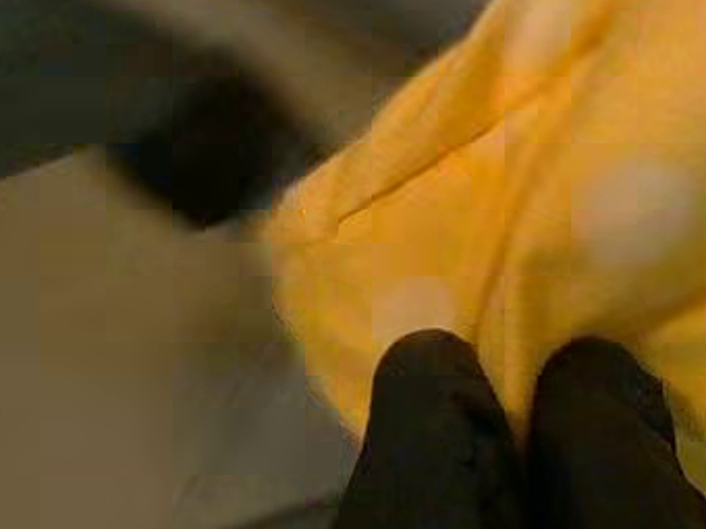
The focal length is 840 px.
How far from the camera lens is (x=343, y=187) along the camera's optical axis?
0.125 m

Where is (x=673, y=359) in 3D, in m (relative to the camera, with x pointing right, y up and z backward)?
(0.035, -0.011, -0.090)

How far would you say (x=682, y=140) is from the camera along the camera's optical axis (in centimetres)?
7.6

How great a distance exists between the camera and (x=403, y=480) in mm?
67

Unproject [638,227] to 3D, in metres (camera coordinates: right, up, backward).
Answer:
(0.027, 0.004, -0.079)

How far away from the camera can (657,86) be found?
7.7 centimetres

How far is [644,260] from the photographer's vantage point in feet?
0.264

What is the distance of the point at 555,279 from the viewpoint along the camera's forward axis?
3.29 inches

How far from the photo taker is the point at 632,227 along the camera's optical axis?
0.079 m

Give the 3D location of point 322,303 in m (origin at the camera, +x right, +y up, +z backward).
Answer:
(-0.004, -0.006, -0.128)

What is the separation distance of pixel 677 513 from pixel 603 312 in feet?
0.083

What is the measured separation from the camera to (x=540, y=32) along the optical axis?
87 millimetres

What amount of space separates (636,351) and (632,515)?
31 millimetres

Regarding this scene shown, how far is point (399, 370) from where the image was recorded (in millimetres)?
81
